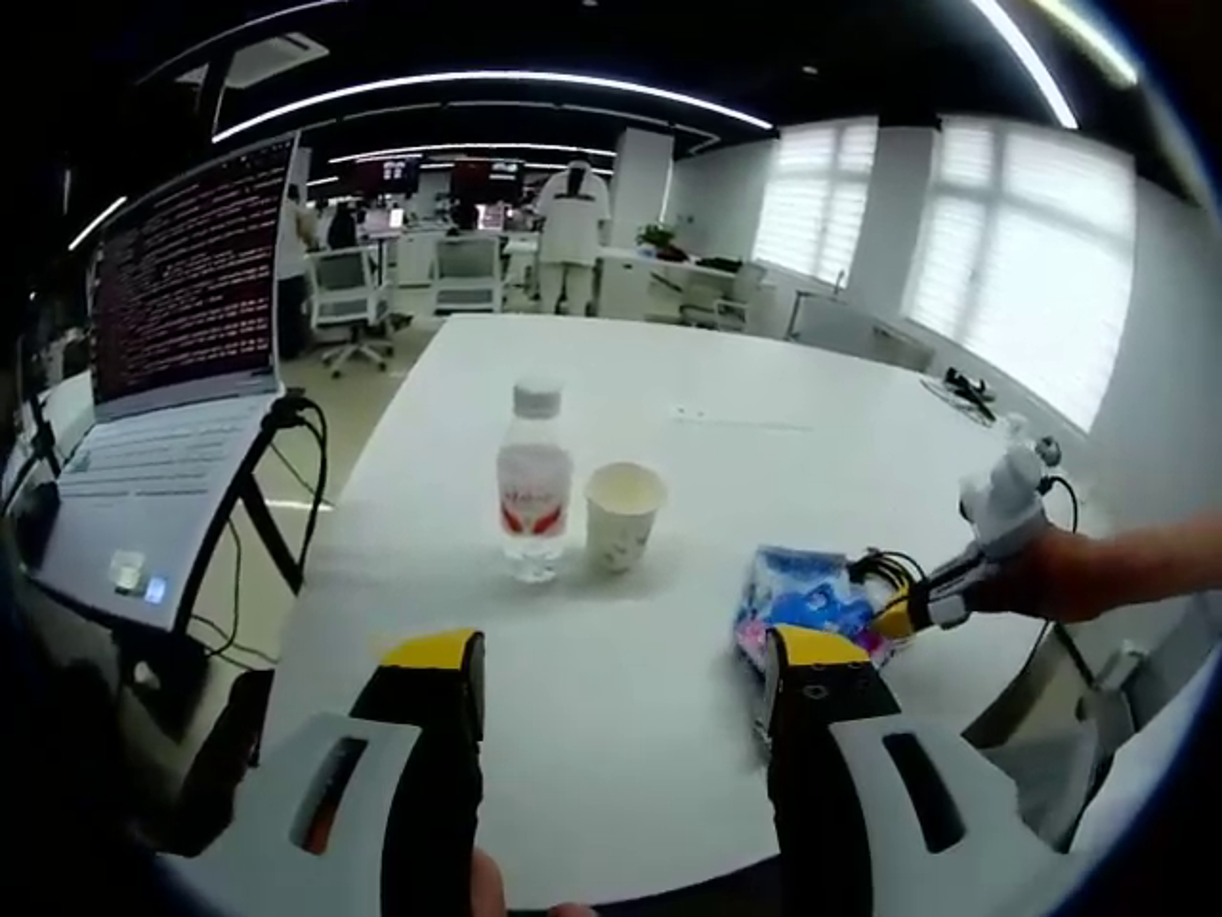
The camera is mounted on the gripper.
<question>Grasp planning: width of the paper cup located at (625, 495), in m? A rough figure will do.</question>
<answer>~0.06 m.</answer>
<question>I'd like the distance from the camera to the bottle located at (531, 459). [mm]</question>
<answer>~272 mm.</answer>
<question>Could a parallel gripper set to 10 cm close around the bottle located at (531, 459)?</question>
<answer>Yes.</answer>
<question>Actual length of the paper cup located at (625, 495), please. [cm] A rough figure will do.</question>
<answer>~10 cm.</answer>
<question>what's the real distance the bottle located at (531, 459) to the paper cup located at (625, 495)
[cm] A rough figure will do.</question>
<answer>~9 cm.</answer>
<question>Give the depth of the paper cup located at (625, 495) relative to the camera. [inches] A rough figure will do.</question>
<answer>~13 in.</answer>
